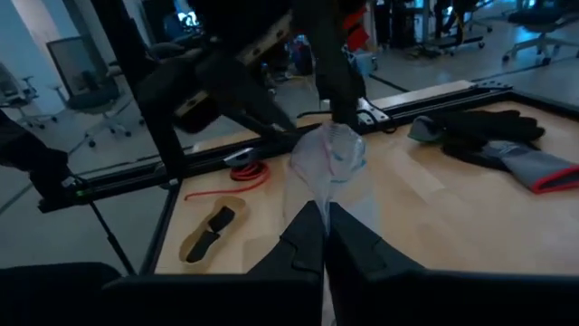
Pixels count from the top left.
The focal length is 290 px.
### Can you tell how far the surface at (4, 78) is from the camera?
381.5 centimeters

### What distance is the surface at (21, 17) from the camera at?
375.6 centimeters

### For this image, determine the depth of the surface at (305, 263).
6.2 centimeters

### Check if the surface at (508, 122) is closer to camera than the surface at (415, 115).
yes

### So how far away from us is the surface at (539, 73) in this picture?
278.9 centimeters

